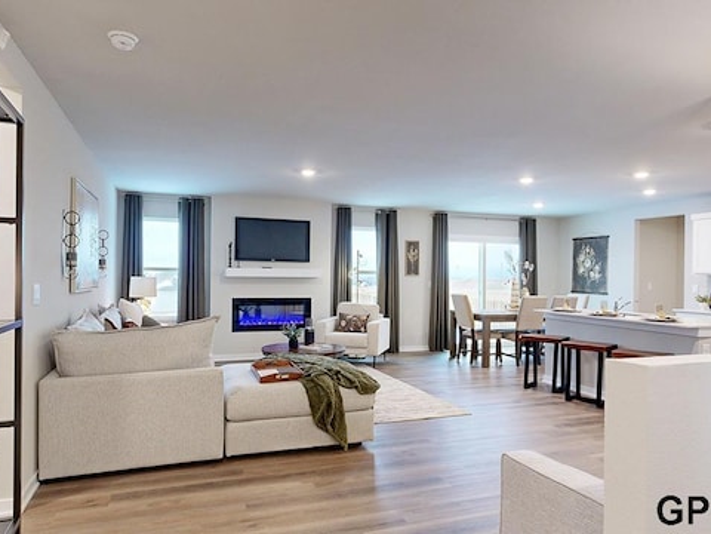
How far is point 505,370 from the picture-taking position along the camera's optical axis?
6837 millimetres

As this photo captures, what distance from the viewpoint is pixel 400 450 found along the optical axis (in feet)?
12.0

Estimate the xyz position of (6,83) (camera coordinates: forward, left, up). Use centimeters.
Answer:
(257, 179, 94)

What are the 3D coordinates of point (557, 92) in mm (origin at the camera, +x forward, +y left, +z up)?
(3063, -1246, 1072)

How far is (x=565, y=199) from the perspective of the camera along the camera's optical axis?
726 centimetres

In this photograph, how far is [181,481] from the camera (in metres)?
3.11

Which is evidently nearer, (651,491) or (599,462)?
(651,491)

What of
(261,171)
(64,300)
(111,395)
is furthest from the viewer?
(261,171)

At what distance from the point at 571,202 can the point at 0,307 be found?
721cm

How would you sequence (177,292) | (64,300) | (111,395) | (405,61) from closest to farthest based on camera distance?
(405,61), (111,395), (64,300), (177,292)

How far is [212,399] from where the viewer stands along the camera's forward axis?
3372mm

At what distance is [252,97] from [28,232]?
1.52 meters

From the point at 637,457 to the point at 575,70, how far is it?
2.28 m

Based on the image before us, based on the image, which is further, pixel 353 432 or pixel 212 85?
pixel 353 432

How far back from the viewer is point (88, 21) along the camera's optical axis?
2256 millimetres

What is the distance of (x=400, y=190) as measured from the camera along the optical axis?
6.67 metres

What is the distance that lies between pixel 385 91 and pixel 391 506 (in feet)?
7.98

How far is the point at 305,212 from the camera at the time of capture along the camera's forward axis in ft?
25.7

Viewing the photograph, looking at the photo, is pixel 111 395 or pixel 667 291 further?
pixel 667 291

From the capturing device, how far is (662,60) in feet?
8.48

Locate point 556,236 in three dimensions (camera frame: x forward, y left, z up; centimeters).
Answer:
(958, -387, 58)

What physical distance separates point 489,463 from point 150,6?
3.31 metres

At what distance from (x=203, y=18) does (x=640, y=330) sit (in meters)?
4.75
